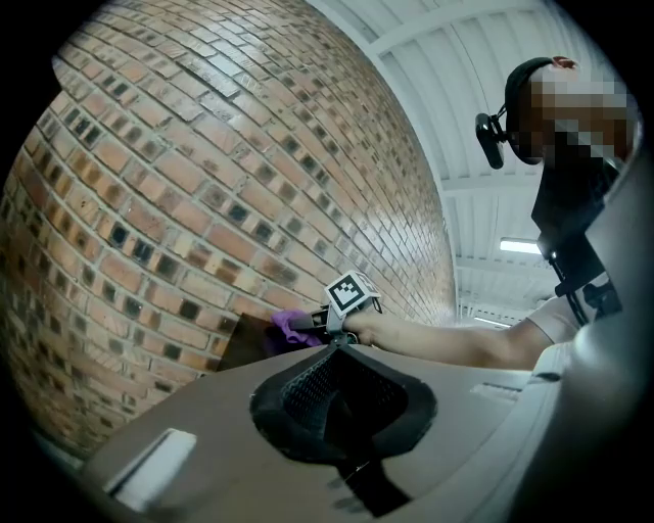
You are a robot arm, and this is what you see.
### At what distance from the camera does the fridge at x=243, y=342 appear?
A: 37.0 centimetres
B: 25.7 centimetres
B: 25.7 centimetres

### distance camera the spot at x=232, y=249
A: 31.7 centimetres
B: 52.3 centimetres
A: 31.7 centimetres

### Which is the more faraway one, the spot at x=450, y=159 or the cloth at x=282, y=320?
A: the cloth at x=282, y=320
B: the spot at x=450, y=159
B: the spot at x=450, y=159

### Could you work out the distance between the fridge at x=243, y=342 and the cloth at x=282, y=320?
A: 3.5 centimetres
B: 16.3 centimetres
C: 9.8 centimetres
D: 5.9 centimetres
C: 9.8 centimetres

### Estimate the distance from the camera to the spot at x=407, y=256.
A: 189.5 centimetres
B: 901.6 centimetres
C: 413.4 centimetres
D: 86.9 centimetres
D: 86.9 centimetres

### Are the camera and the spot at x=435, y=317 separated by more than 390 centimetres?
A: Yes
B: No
B: No

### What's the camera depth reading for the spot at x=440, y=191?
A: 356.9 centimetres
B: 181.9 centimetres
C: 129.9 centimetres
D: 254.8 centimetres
C: 129.9 centimetres

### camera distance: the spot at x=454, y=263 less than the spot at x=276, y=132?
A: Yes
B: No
B: No

